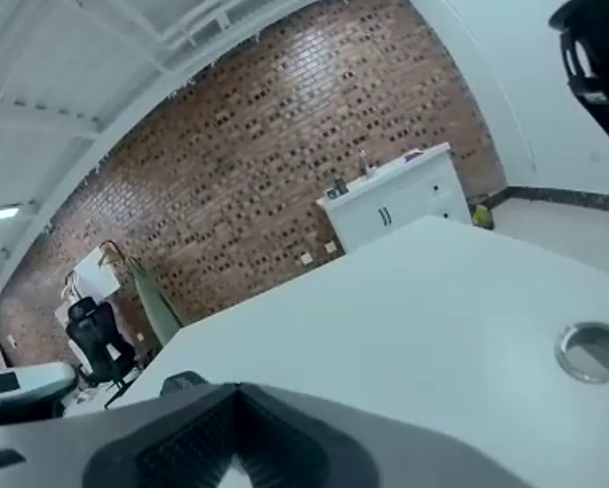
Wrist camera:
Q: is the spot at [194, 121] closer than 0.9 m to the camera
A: no
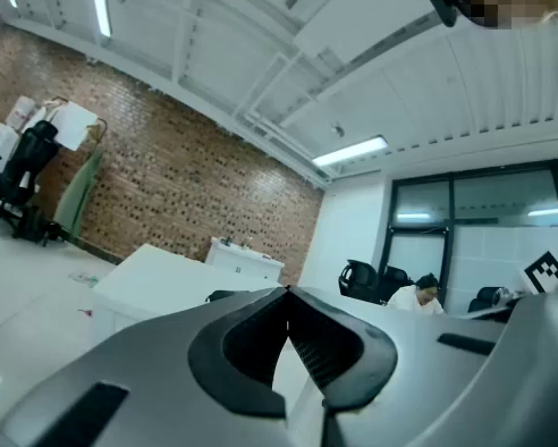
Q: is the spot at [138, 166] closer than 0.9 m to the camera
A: no
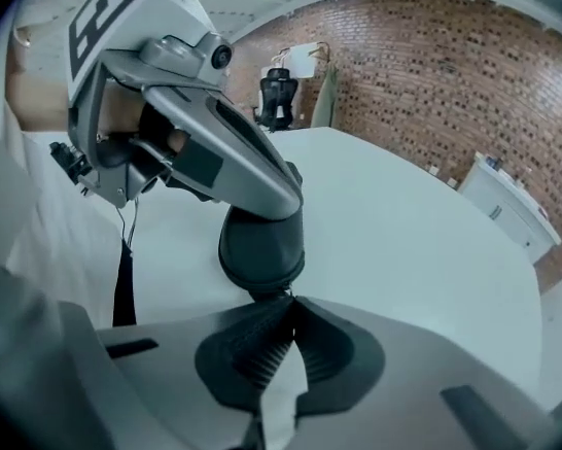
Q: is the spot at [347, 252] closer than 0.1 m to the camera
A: no
